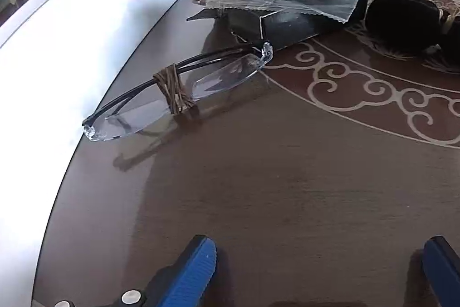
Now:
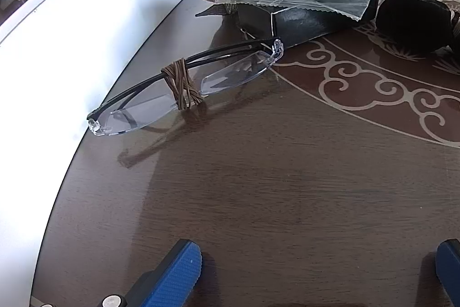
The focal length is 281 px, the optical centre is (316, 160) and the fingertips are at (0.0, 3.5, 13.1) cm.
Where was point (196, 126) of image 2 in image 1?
[189, 129]
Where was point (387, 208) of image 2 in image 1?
[373, 207]
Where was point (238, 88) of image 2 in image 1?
[228, 92]
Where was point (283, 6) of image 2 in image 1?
[271, 10]
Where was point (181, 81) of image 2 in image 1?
[172, 86]
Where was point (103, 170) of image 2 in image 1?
[99, 174]
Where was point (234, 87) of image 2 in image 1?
[225, 90]
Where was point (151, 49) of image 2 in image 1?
[144, 53]
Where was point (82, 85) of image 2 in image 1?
[77, 92]
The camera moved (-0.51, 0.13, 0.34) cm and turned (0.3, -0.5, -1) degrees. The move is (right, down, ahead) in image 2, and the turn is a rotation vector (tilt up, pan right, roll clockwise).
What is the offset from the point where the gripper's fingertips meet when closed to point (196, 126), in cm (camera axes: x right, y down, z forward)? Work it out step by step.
Same point in image 1: (189, 129)
Lens distortion: too large to triangulate
Depth ≈ 15.9 cm
Right of the camera ≈ -7.4 cm
Down from the camera ≈ -2.1 cm
From the fingertips = (right, down, depth) - fingertips = (-7.4, -2.1, 15.9) - (0.0, 3.5, 13.1) = (-7.4, -5.6, 2.8) cm
Between the fingers? no
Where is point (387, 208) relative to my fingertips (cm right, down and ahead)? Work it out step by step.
Same point in image 1: (373, 207)
Lens distortion: too large to triangulate
Depth ≈ 12.9 cm
Right of the camera ≈ 3.4 cm
Down from the camera ≈ 2.3 cm
From the fingertips = (right, down, depth) - fingertips = (3.4, 2.3, 12.9) - (0.0, 3.5, 13.1) = (3.4, -1.2, -0.2) cm
Between the fingers? maybe
